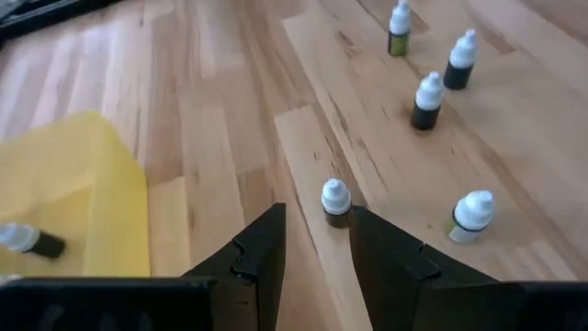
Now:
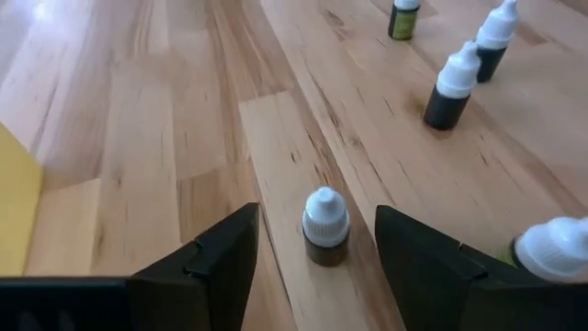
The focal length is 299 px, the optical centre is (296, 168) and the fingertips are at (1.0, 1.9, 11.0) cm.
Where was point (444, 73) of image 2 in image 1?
[419, 93]
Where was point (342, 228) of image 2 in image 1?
[345, 203]
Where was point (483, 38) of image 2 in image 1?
[454, 60]
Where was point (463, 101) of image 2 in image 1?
[436, 111]
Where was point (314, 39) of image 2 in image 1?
[329, 58]
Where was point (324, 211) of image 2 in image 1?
[334, 193]
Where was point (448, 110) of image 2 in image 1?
[426, 118]
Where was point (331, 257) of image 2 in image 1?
[340, 222]
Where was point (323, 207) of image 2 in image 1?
[333, 191]
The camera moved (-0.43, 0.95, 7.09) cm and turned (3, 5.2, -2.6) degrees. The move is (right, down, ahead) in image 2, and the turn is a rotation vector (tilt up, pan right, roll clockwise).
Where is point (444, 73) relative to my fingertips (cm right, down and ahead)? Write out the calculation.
Match in image 1: (419, 93)
Lens distortion: small
Without the rotation = (419, 93) rotated by (-3, -5.2, 2.6) degrees = (390, 116)
Disparity in x = 390 − 444 = -54 px
Pixels from centre = 390 − 296 = 94 px
Depth = (focal length × move right − pixels from centre × move ahead) ÷ disparity = (299 × (-0.43) − 94 × 7.09) ÷ (-54) = (-128.57 − 666.46) ÷ (-54) = -795.03 ÷ (-54) = 14.7 cm
Right of the camera = (x − centre x) × depth ÷ focal length = (444 − 296) × 14.7 ÷ 299 = 7.3 cm
Down from the camera = (y − centre y) × depth ÷ focal length = (73 − 168) × 14.7 ÷ 299 = -4.7 cm
From the fingertips = (right, down, depth) − fingertips = (7.3, -4.7, 14.7) − (1.0, 1.9, 11.0) = (6.3, -6.6, 3.7) cm
Between the fingers? no
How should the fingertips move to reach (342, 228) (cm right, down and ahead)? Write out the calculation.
Match in image 1: (345, 203)
Lens distortion: small
Without the rotation = (345, 203) rotated by (-3, -5.2, 2.6) degrees = (316, 220)
Disparity in x = 316 − 342 = -26 px
Pixels from centre = 316 − 296 = 20 px
Depth = (focal length × move right − pixels from centre × move ahead) ÷ disparity = (299 × (-0.43) − 20 × 7.09) ÷ (-26) = (-128.57 − 141.8) ÷ (-26) = -270.37 ÷ (-26) = 10.4 cm
Right of the camera = (x − centre x) × depth ÷ focal length = (342 − 296) × 10.4 ÷ 299 = 1.6 cm
Down from the camera = (y − centre y) × depth ÷ focal length = (228 − 168) × 10.4 ÷ 299 = 2.1 cm
From the fingertips = (right, down, depth) − fingertips = (1.6, 2.1, 10.4) − (1.0, 1.9, 11.0) = (0.6, 0.2, -0.6) cm
Between the fingers? yes
